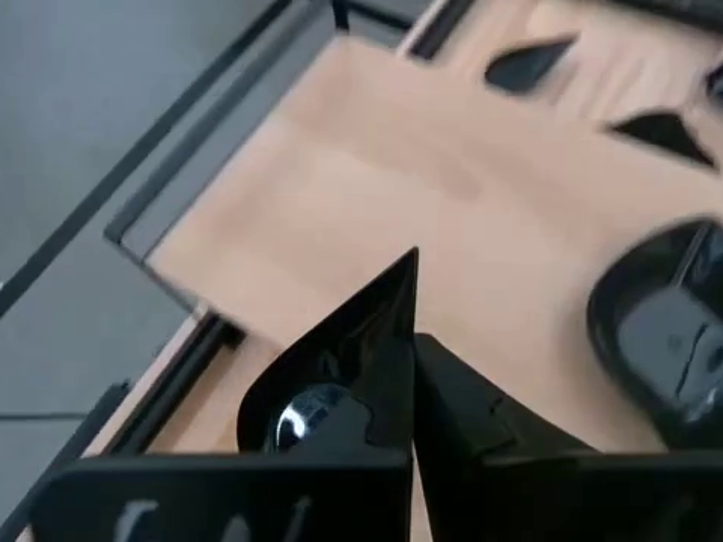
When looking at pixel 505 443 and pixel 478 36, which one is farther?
pixel 478 36

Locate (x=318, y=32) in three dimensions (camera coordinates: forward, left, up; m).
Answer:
(1.776, 0.156, 0.867)

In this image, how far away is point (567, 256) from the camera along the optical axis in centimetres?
24.5

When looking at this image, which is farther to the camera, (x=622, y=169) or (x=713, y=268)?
(x=622, y=169)

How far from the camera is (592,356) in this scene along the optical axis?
0.730ft

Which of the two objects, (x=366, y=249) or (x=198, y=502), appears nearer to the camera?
(x=198, y=502)

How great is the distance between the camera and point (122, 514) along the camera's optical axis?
35 mm

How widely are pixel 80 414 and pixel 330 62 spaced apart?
1.301m

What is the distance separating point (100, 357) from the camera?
1336 mm

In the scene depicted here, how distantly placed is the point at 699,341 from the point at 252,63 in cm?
180.0

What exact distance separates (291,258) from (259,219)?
32 millimetres

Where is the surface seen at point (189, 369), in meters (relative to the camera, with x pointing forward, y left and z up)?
(0.382, 0.135, -0.077)

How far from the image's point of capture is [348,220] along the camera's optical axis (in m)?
0.265

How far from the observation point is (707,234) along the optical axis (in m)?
0.218

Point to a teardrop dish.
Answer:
(342, 369)

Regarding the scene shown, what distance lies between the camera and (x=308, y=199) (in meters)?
0.273

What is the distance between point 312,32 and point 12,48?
3.893 feet

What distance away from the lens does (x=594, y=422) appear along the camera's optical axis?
0.690ft
